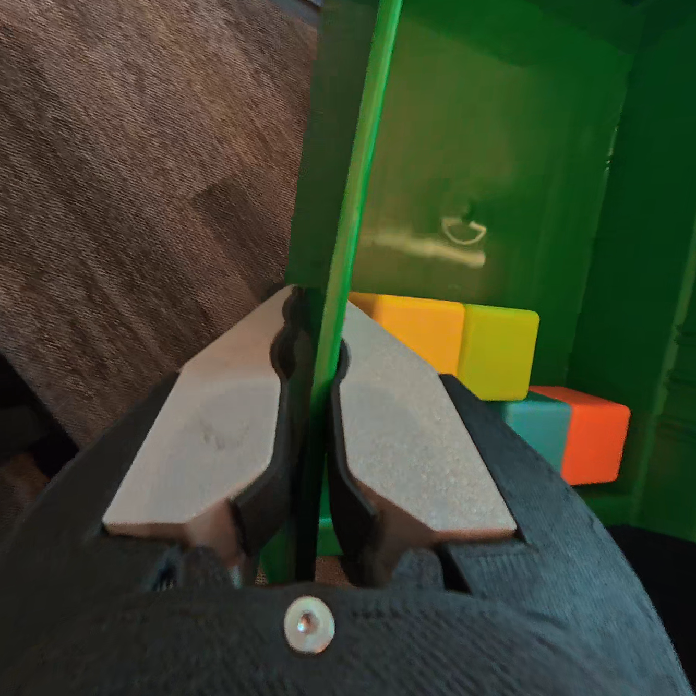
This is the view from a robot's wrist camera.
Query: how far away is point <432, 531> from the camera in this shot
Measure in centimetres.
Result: 6.6
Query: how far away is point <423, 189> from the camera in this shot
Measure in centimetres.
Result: 20.4
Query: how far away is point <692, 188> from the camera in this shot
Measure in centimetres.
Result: 21.8
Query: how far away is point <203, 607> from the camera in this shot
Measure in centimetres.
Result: 5.1
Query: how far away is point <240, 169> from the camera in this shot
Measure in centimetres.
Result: 97.4
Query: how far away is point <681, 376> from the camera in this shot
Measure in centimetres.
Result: 22.0
